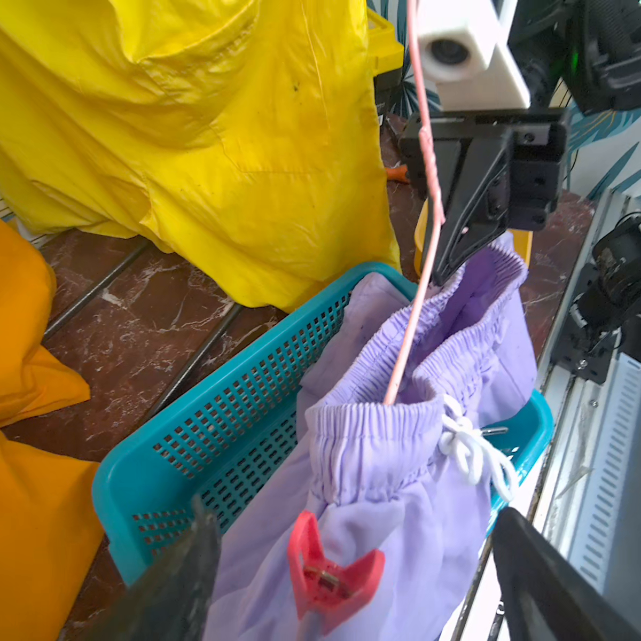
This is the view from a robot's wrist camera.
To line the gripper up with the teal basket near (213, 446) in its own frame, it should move 15 cm to the left and 20 cm down.
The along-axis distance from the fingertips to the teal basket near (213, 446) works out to 22 cm.
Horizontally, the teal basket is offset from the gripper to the left.
